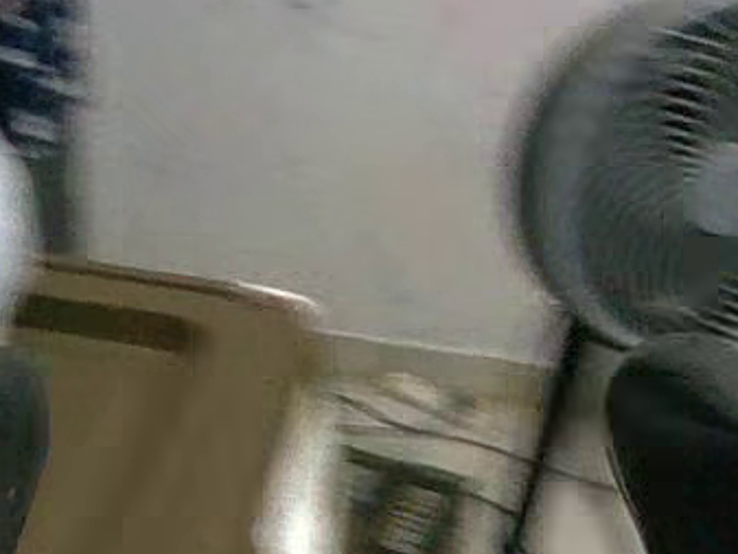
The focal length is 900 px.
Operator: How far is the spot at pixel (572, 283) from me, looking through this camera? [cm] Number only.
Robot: 63.0
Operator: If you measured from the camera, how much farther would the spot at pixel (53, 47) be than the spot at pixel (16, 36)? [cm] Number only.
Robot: 21.6
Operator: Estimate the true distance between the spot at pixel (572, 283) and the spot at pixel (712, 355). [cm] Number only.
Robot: 54.6
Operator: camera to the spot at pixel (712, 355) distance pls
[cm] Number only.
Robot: 9.4
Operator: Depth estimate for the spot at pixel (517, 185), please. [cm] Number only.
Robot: 63.8
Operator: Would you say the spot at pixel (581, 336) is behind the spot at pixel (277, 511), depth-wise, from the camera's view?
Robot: yes
